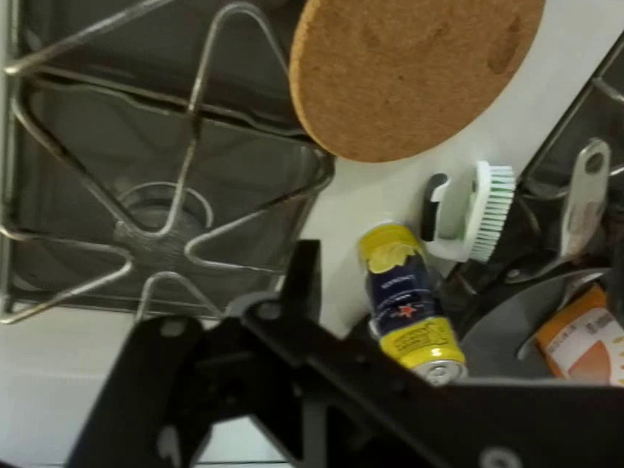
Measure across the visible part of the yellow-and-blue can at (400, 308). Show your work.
True size ≈ 5.3 cm
Endpoints: (370, 320), (435, 296)
Size in the image = √((435 − 370)² + (320 − 296)²) = 69 px
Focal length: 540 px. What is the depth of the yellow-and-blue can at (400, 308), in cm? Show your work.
Depth = focal length × true size / size in the image = 540 × 5.3 / 69 = 41.5 cm
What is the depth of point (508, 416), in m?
0.088
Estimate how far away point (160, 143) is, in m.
0.376
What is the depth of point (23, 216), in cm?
39.1
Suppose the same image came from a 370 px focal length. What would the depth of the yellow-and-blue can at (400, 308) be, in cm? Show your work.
Depth = focal length × true size / size in the image = 370 × 5.3 / 69 = 28.4 cm
